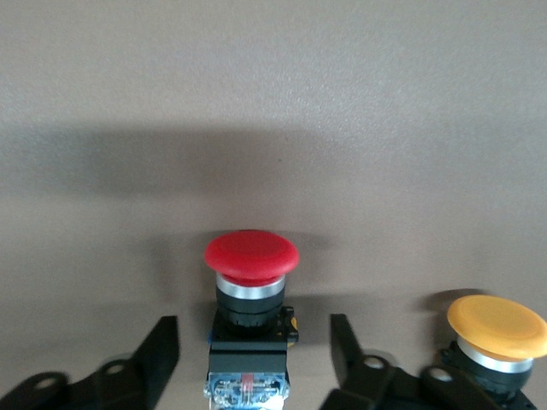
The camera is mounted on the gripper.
### Tell me the distance between the camera and the yellow-orange-capped button near x=496, y=329. [millimetres]
~139 mm

### Tell me the distance between the camera and the spot at pixel x=368, y=100. [millimetres]
~142 mm

### Tell me the distance between the camera and the spot at pixel x=342, y=135. [millimetres]
~145 mm

### Tell me the distance between the camera and the spot at pixel x=196, y=108. [millimetres]
~139 mm

### Tell me the distance between the camera and the spot at pixel x=414, y=249. [millimetres]
~158 mm

### Tell me the distance between the camera and the spot at pixel x=305, y=314. [millimetres]
~163 mm

### What distance separates the spot at pixel x=37, y=241 from the camera? [millimetres]
~147 mm

